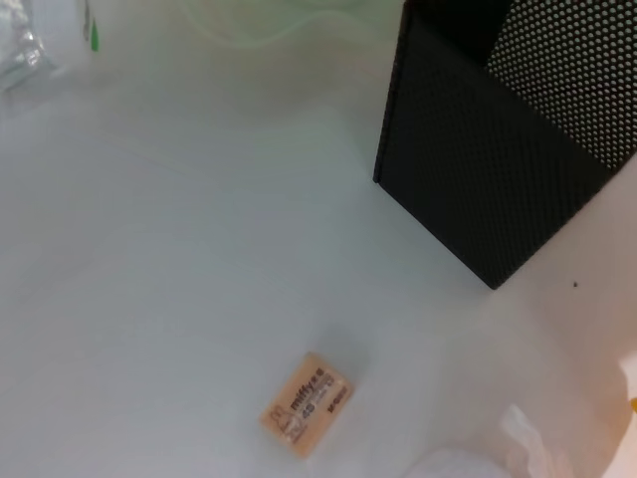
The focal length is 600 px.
distance from camera to the eraser near [306, 402] (cm):
22
the spot at [184, 238] depth value (cm):
25
the spot at [491, 338] distance to camera (cm):
24
the spot at [187, 53] range from camera (cm):
29
